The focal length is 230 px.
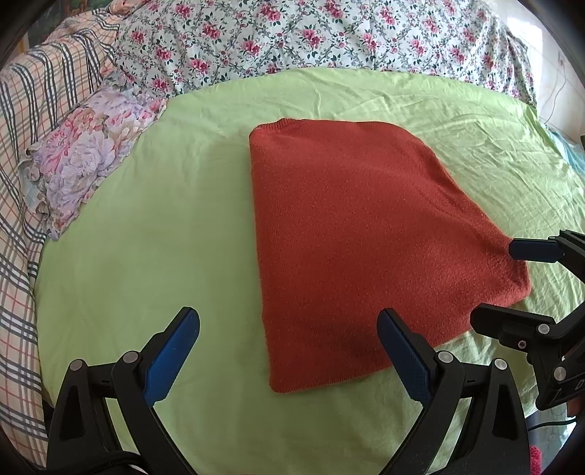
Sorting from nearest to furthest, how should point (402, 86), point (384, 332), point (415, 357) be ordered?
point (415, 357), point (384, 332), point (402, 86)

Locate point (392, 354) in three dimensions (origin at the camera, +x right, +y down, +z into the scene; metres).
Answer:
(0.048, 0.052, 0.088)

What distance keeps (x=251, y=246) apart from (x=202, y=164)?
19.2cm

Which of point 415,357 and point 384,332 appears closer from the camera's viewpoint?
point 415,357

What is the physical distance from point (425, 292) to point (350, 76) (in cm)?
52.3

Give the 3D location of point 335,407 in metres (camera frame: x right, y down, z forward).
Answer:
(0.033, 0.118, 0.128)

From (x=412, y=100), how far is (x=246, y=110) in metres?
0.362

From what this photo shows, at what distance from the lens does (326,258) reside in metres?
0.166

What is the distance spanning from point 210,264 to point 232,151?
0.202 metres

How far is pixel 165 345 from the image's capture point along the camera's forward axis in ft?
0.241

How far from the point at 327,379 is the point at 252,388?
5.9 cm

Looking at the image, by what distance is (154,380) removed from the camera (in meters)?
0.058

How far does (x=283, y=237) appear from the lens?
182 millimetres

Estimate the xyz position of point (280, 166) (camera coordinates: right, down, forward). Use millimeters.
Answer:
(-10, -84, 232)

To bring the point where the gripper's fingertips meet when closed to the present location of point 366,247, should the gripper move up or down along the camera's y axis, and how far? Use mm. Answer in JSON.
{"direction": "up", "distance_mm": 32}

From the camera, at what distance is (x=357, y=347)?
0.432 ft

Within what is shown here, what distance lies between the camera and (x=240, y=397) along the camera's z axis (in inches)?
5.47

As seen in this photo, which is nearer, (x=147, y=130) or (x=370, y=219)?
(x=370, y=219)

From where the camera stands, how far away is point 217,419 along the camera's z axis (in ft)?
0.421

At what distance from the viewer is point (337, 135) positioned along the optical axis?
0.269m

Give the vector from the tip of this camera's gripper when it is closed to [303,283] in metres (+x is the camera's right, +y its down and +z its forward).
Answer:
(0.010, -0.006, 0.026)

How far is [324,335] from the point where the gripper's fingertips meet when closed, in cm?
3.6

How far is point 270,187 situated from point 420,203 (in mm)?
150

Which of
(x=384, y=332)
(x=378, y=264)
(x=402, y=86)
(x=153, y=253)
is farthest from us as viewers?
(x=402, y=86)

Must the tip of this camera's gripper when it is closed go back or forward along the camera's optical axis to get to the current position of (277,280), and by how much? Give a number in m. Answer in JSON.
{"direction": "forward", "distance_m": 0.031}

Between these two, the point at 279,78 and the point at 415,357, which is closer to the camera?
the point at 415,357

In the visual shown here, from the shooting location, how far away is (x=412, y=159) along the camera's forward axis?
0.231m
